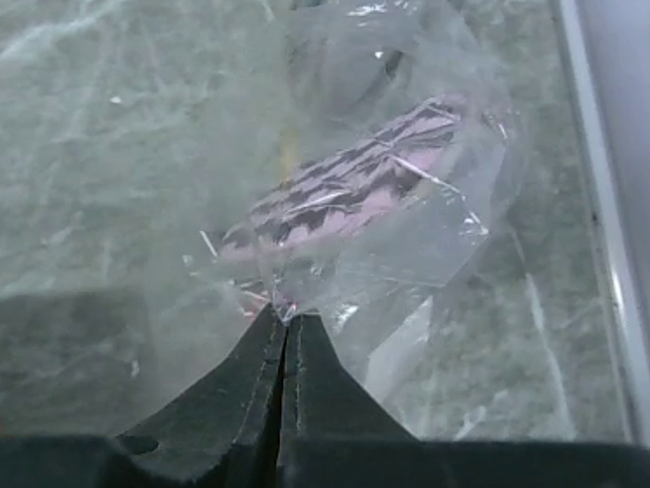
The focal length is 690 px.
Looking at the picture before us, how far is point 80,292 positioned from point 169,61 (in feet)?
0.469

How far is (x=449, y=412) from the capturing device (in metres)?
0.369

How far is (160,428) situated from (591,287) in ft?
1.146

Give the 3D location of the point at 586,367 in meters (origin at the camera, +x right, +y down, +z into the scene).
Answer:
(0.144, 0.068, 0.379)

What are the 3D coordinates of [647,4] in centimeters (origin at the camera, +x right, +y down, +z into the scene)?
(19.0, -14.1, 40.1)

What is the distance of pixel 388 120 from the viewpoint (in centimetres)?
38.9

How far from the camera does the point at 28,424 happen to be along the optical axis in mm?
355

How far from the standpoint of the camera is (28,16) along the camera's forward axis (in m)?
0.399

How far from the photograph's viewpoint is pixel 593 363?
379mm

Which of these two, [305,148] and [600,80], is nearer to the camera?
[305,148]

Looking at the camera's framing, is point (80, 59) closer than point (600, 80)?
Yes

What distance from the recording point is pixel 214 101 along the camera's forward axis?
15.57 inches

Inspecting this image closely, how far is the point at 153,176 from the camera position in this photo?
0.385 meters

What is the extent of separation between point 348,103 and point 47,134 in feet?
0.569

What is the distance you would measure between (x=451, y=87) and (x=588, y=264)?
0.128 metres

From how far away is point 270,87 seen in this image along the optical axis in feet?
1.310

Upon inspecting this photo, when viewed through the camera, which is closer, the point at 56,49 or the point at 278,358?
the point at 278,358

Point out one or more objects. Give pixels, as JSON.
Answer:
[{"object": "clear plastic packet", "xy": [362, 195]}]
